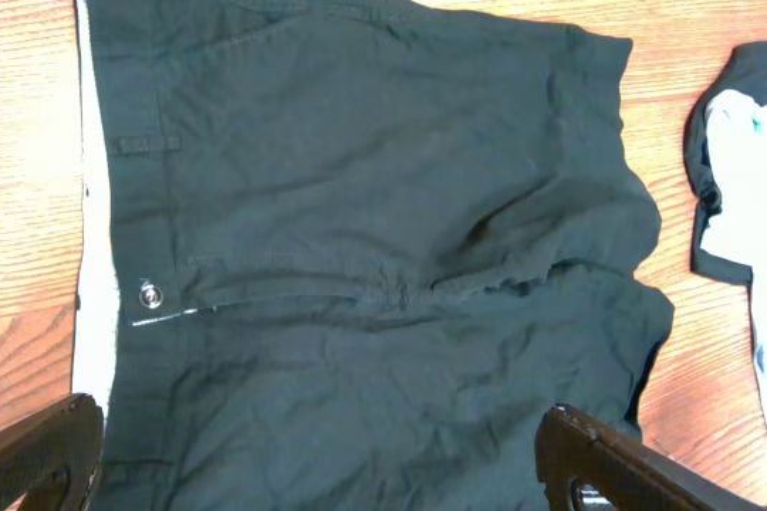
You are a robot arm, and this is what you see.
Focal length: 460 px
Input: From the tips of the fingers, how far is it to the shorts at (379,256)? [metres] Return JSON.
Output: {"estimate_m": 0.295}
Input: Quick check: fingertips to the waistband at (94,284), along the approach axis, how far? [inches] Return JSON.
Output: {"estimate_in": 8.3}
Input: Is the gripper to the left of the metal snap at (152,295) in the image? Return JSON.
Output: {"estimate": false}
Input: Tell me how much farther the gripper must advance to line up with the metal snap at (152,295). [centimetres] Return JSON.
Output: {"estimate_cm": 21.0}
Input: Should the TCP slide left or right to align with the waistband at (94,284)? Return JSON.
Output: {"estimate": "left"}
